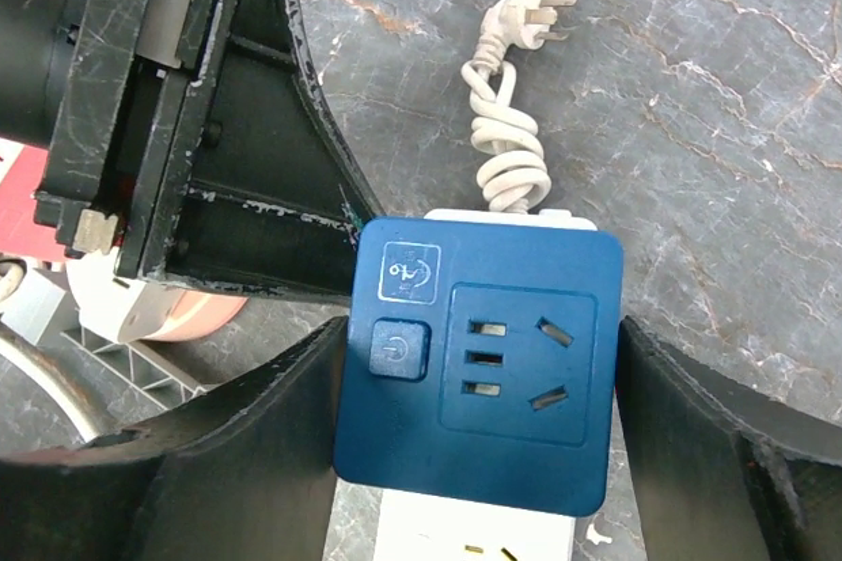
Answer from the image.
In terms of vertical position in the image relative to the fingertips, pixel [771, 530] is further down.
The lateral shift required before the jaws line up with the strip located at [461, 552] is 1.0 cm to the left.
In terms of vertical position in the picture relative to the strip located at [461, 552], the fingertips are further up.
